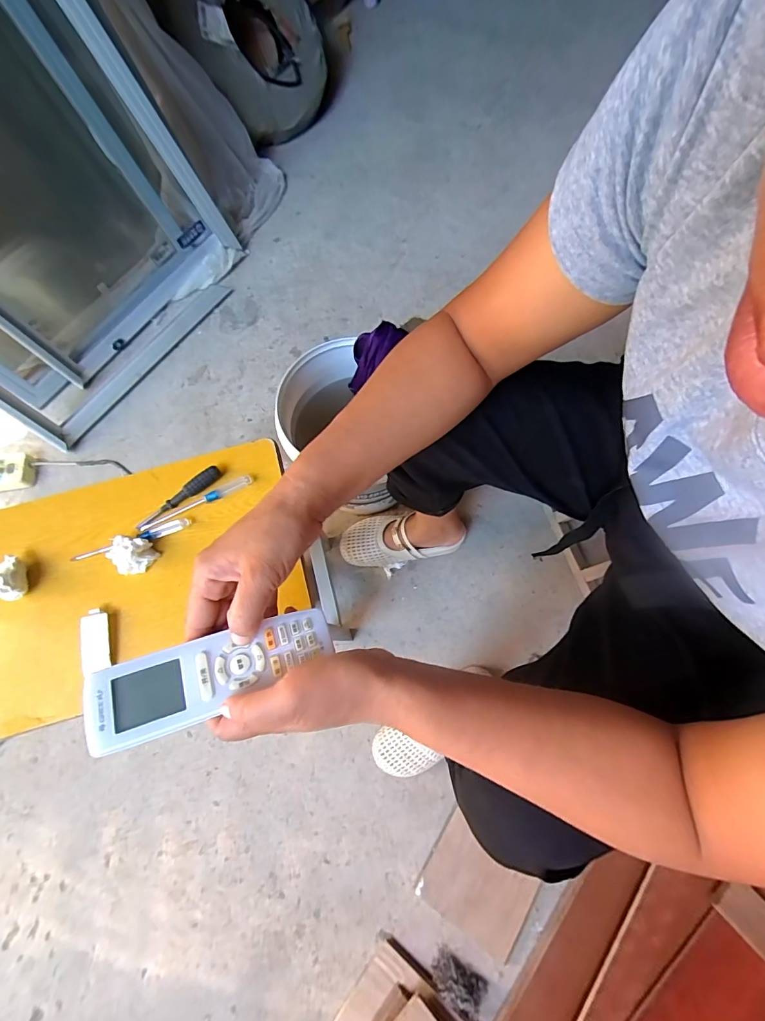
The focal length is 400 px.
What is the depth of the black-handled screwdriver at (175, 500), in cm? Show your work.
Opposite edges: (136, 529), (220, 468)
True span parallel to the image plane: about 11.0 cm
Span in the image = sqrt((220 - 136)^2 + (529 - 468)^2) = 104 px
Distance from the camera = focal length * true span / span in the image = 400 * 11.0 / 104 = 42.3 cm
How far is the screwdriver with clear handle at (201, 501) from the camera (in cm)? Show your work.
Opposite edges: (139, 533), (253, 476)
True span parallel to the image plane: about 13.6 cm
Span in the image = sqrt((253 - 139)^2 + (533 - 476)^2) = 127 px
Distance from the camera = focal length * true span / span in the image = 400 * 13.6 / 127 = 42.8 cm
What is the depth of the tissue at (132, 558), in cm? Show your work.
Opposite edges: (105, 555), (160, 556)
True span parallel to the image plane: about 5.5 cm
Span in the image = sqrt((160 - 105)^2 + (556 - 555)^2) = 55 px
Distance from the camera = focal length * true span / span in the image = 400 * 5.5 / 55 = 40.0 cm
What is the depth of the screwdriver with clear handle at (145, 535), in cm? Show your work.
Opposite edges: (76, 561), (189, 519)
True span parallel to the image plane: about 12.6 cm
Span in the image = sqrt((189 - 76)^2 + (561 - 519)^2) = 121 px
Distance from the camera = focal length * true span / span in the image = 400 * 12.6 / 121 = 41.7 cm
